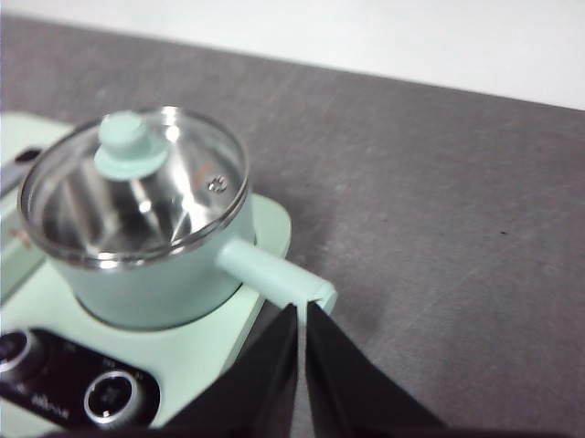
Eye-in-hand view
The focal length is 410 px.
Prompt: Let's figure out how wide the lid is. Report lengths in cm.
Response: 10.1

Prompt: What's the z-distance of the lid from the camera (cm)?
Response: 27.7

